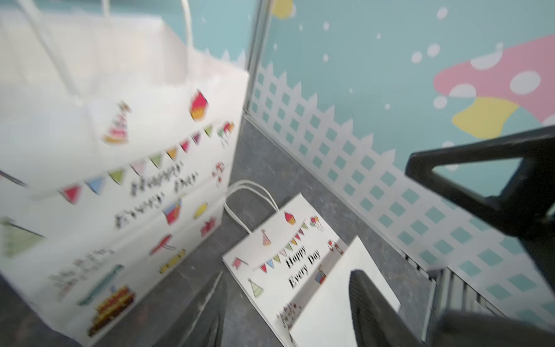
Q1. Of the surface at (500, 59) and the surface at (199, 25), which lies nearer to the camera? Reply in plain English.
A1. Of the surface at (199, 25) and the surface at (500, 59), the one nearer the lens is the surface at (500, 59).

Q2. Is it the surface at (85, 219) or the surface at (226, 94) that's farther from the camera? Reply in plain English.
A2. Seen from the camera, of the surface at (85, 219) and the surface at (226, 94) the further one is the surface at (226, 94).

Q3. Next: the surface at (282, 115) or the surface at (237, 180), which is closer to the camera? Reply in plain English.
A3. In this photo, of the surface at (282, 115) and the surface at (237, 180), the one closer to the camera is the surface at (237, 180).

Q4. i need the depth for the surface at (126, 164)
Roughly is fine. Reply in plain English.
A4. The surface at (126, 164) appears at a camera distance of 154 mm.

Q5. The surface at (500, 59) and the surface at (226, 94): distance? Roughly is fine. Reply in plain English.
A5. The vector from the surface at (500, 59) to the surface at (226, 94) has a length of 439 mm.

